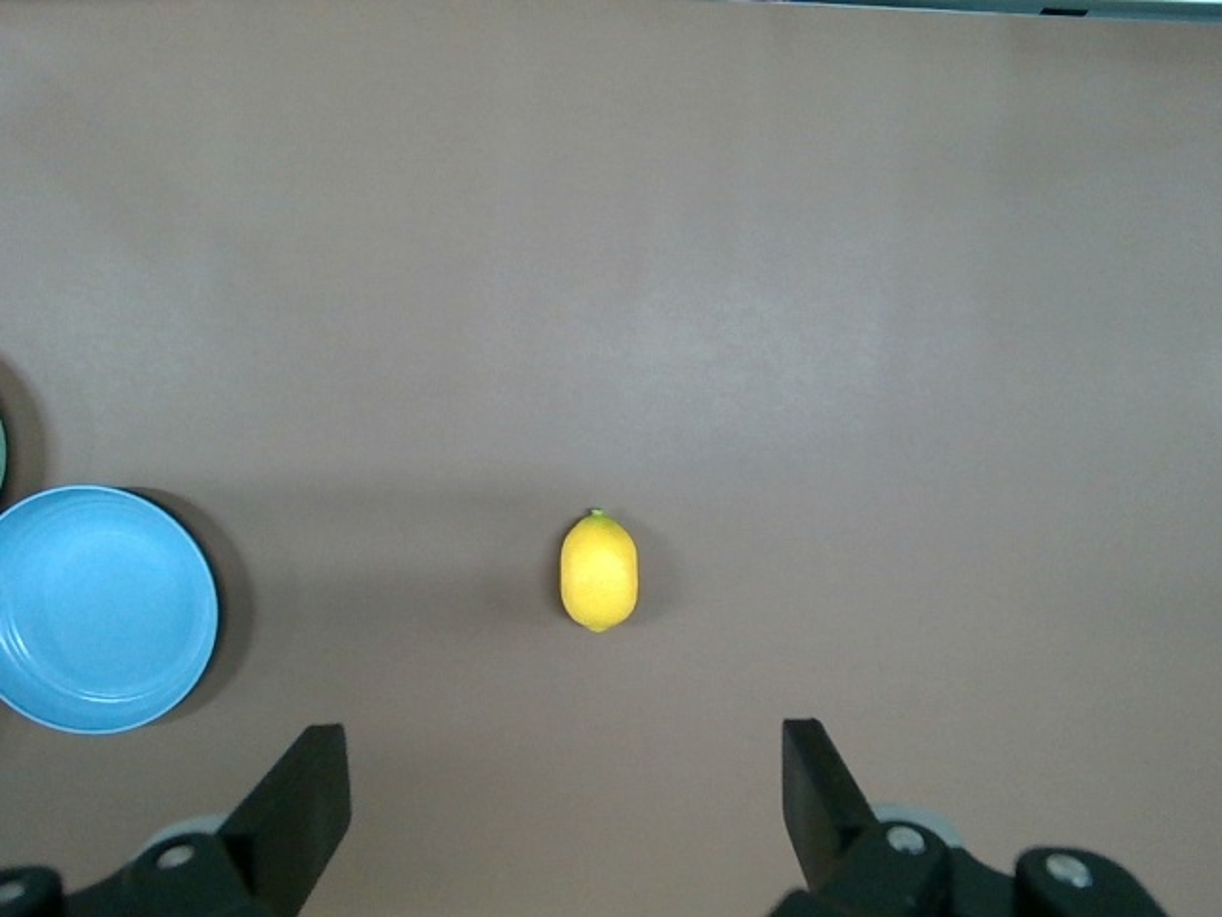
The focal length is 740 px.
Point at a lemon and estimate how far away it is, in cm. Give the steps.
Position in the image: (600, 549)
Edge pixels: (598, 511), (598, 631)
Apparent size = 631 − 511 = 120 px
Actual size ≈ 9.2 cm
Depth = focal length × actual size / apparent size = 740 × 9.2 / 120 = 56.7 cm
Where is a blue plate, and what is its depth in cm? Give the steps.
Position in the image: (107, 591)
Edge pixels: (109, 488), (109, 732)
Apparent size = 732 − 488 = 244 px
Actual size ≈ 19.7 cm
Depth = focal length × actual size / apparent size = 740 × 19.7 / 244 = 59.7 cm
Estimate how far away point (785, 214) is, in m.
0.585
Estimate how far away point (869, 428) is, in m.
0.598
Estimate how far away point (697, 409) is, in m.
0.595
